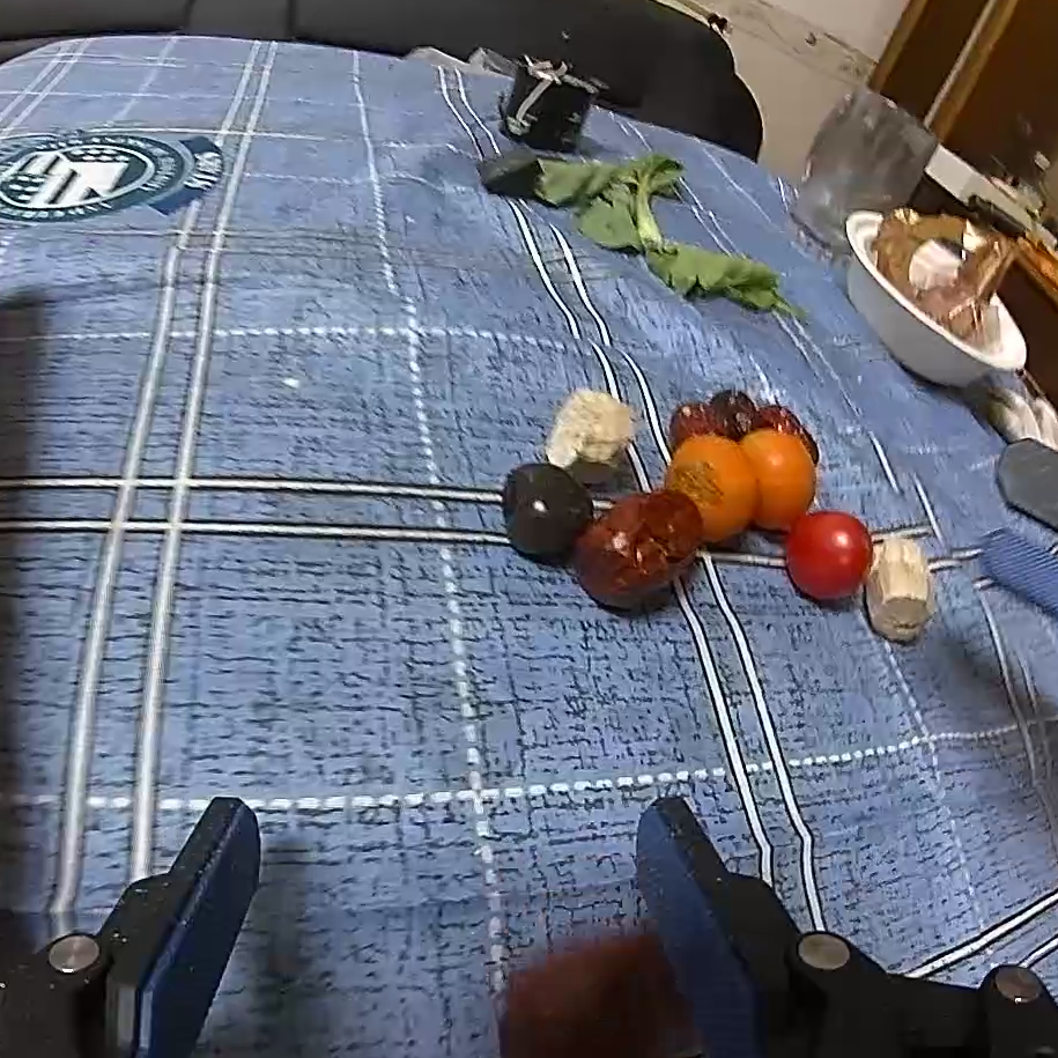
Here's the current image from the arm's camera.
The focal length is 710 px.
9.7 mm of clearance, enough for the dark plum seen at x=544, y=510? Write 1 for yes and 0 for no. 0
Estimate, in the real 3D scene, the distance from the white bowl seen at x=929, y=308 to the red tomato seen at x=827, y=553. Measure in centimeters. 29.3 cm
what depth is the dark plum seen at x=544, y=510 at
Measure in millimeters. 182 mm
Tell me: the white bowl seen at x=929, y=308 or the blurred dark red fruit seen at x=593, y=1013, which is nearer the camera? The blurred dark red fruit
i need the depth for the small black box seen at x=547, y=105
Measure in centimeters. 37.7 cm
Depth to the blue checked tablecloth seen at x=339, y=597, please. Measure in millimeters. 170 mm
